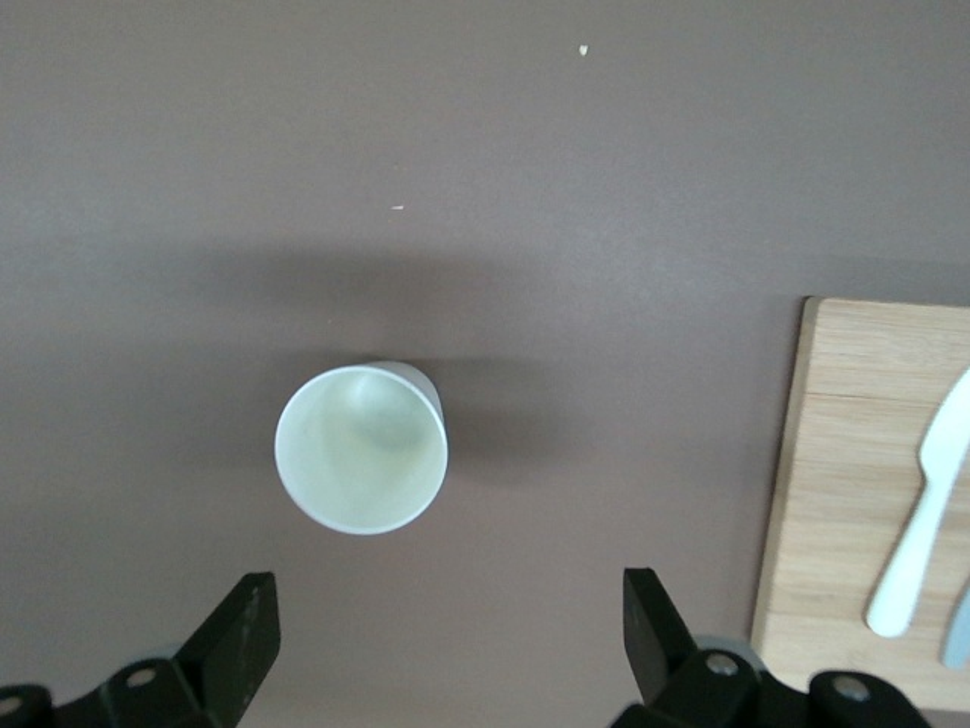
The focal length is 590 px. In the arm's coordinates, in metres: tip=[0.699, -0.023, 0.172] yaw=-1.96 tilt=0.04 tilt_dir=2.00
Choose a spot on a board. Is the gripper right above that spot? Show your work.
Board: at (849, 502)
Spot straight below the gripper: (475, 425)
Error right in the picture: about 0.210 m
Error up in the picture: about -0.043 m
Picture right, in the arm's axes = (cos(yaw), sin(yaw)) = (cos(-1.96), sin(-1.96)) = (-0.379, -0.925)
Picture up, in the arm's axes = (-sin(yaw), cos(yaw)) = (0.925, -0.379)
Move = error right * picture right + error up * picture up = 0.210 * (-0.379, -0.925) + (-0.043) * (0.925, -0.379) = (-0.119, -0.178) m
New position = tip + move = (0.699, -0.023) + (-0.119, -0.178) = (0.580, -0.201) m
Distance to move = sqrt((-0.119)^2 + (-0.178)^2) = 0.214 m
Lined up (within 0.02 m)? 0.214 >= 0.02, so no
